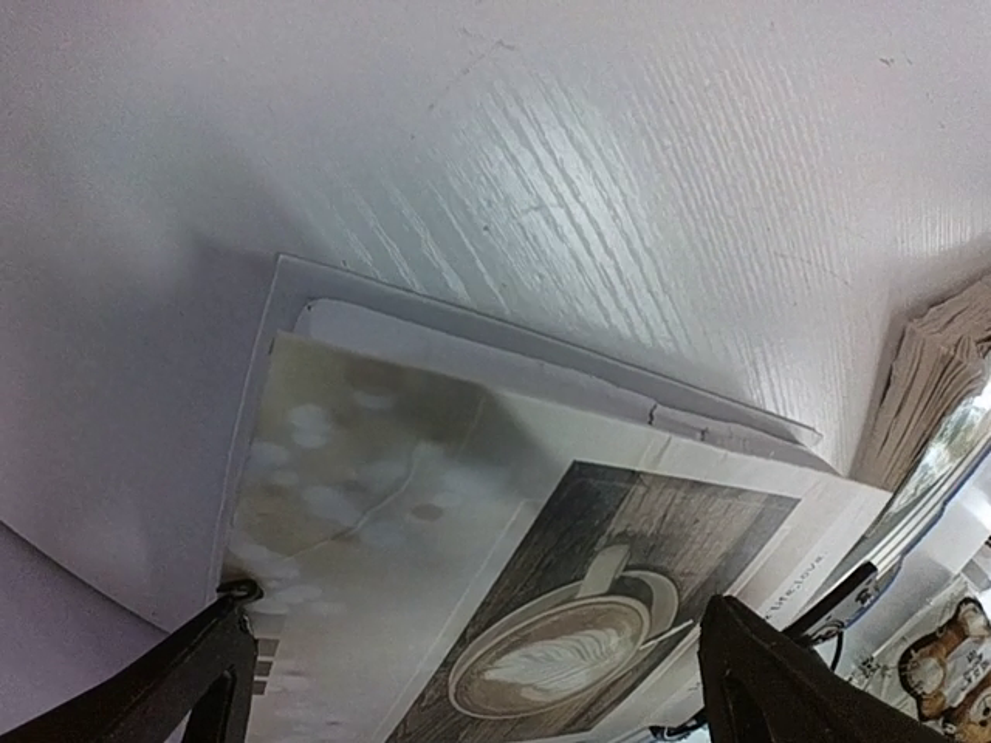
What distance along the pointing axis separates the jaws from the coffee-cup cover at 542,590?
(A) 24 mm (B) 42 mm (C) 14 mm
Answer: (A) 24 mm
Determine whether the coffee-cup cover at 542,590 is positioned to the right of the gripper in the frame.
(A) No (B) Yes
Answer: (B) Yes
